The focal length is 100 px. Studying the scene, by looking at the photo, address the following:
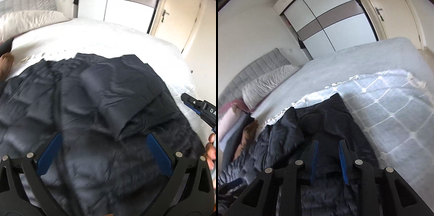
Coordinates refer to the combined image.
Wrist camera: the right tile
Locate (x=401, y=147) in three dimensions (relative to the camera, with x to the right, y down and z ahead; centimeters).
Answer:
(12.5, 6.3, 12.4)

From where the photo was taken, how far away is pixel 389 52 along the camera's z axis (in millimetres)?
446

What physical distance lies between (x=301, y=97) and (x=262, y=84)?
0.957 meters

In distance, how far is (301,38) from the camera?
6.534 feet

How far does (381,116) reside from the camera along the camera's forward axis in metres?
0.196

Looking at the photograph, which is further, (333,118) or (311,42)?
(311,42)

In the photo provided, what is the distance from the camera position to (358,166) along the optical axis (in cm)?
6.7

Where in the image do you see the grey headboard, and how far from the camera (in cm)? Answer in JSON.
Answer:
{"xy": [251, 73], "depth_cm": 134.2}

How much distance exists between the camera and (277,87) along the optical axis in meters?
1.202

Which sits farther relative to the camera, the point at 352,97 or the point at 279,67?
the point at 279,67

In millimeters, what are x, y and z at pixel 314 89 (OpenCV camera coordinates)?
(-56, -93, 517)

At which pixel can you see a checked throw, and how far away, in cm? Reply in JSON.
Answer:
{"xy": [403, 116], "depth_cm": 16.1}

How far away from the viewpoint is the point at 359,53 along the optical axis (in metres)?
0.654

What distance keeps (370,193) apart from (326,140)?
0.500 ft

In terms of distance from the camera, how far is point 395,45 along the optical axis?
0.490 metres

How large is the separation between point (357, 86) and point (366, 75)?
8.5 cm

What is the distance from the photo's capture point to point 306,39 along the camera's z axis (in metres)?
1.966

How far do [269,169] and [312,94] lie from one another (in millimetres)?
397

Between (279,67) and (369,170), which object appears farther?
(279,67)
